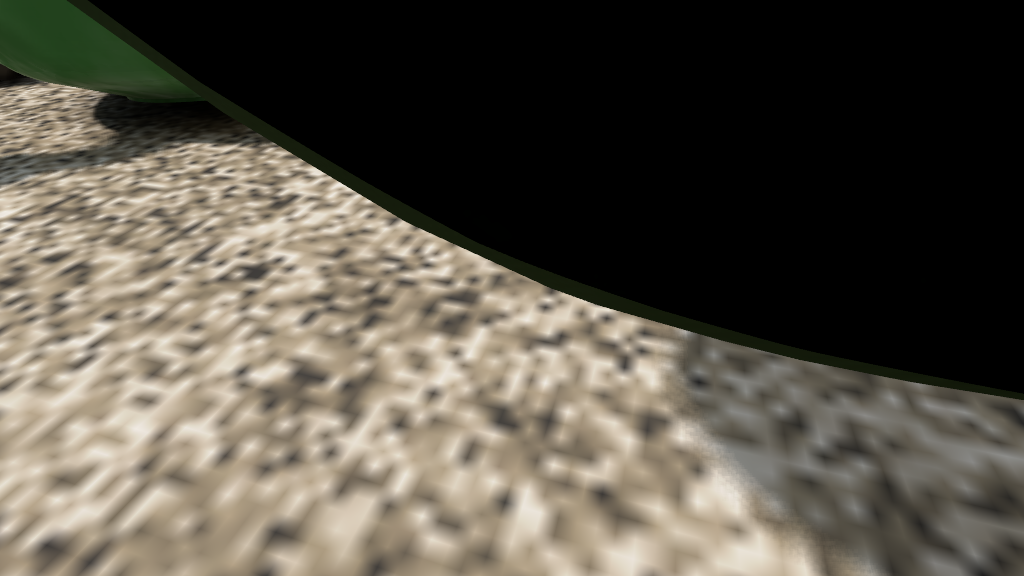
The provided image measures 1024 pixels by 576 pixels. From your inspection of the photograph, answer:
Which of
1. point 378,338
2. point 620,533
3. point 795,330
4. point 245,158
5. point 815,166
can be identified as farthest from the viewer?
point 245,158

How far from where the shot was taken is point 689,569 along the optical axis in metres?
0.178

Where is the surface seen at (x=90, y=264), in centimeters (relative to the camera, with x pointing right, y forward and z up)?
(-29.6, 34.7, 1.6)

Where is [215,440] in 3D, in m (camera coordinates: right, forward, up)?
(-0.136, 0.226, -0.070)

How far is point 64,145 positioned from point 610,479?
667 millimetres

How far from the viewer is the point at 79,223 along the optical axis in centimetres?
39.6

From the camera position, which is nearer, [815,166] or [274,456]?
[815,166]

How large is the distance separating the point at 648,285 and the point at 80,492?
0.849 feet

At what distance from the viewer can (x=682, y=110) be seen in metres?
0.119

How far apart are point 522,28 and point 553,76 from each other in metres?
0.015

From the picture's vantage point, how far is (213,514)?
7.79 inches

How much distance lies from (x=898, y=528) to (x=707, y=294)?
0.644ft

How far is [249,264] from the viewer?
0.343 metres

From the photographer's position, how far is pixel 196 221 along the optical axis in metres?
0.394

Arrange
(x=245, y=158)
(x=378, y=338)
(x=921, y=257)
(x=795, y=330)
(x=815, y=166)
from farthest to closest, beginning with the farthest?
(x=245, y=158) → (x=378, y=338) → (x=815, y=166) → (x=921, y=257) → (x=795, y=330)

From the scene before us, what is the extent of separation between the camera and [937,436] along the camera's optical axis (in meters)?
0.221

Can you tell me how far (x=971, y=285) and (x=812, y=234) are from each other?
1.11 inches

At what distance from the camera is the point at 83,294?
0.319 m

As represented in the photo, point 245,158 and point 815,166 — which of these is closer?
point 815,166

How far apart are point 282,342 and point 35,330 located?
0.498 feet

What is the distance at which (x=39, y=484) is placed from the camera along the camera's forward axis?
21.0cm

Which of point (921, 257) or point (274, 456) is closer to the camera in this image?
point (921, 257)

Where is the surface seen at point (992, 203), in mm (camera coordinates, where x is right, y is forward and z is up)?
(77, 80, 14)
